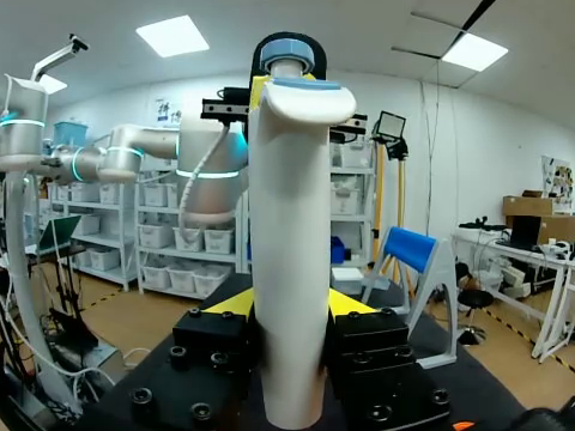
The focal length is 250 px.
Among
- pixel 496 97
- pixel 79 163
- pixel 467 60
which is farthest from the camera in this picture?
pixel 496 97

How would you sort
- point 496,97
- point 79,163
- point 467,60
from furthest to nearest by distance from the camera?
1. point 496,97
2. point 467,60
3. point 79,163

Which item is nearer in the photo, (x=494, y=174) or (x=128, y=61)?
(x=128, y=61)

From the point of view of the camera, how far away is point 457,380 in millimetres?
322

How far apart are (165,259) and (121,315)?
92.9 centimetres

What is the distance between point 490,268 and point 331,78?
3076 mm

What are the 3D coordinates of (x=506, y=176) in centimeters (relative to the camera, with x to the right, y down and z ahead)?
(303.9, -48.1, 250.5)

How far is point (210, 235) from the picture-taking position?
2.328 meters

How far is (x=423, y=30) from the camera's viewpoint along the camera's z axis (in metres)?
1.570

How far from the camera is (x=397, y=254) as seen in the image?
557 mm

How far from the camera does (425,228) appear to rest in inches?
102.59

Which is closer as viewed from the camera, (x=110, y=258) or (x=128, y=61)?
(x=128, y=61)

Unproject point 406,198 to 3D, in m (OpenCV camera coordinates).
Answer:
(1.336, -0.182, 2.613)

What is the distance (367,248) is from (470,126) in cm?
215.2

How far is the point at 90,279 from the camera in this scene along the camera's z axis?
7.954 ft

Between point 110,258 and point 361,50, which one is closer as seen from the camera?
point 361,50

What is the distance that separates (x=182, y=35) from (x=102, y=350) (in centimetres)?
253.6

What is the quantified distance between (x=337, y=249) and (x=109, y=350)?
6.102 ft

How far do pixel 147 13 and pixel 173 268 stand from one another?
2472 millimetres

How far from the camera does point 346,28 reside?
1768mm

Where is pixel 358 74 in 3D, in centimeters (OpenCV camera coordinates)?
(84.7, -166.6, 259.0)

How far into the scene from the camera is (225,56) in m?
2.346

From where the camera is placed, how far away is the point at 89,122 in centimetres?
286.5
